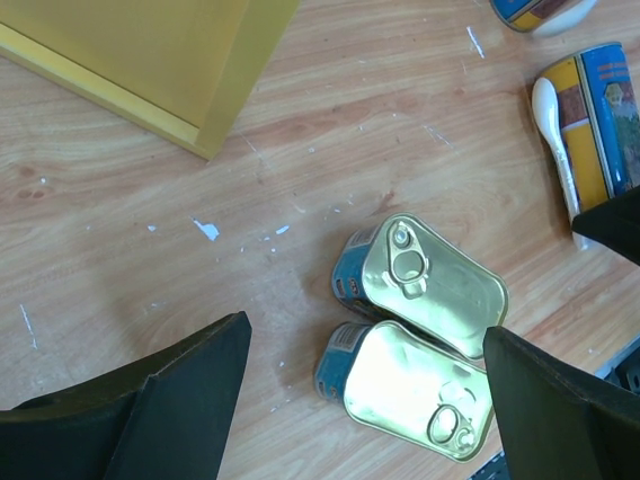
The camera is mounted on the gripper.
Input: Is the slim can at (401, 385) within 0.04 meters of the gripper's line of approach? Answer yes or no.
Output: No
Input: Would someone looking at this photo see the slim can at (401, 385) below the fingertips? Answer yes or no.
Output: Yes.
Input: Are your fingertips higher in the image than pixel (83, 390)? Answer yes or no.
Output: Yes.
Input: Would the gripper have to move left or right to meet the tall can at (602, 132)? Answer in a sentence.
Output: To center on the tall can at (602, 132), the arm must translate right.
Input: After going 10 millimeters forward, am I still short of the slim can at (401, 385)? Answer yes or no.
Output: Yes
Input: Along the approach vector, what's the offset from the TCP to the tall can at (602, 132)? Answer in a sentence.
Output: Along the tool axis, the tall can at (602, 132) sits beyond the tool tip by 20.6 centimeters.
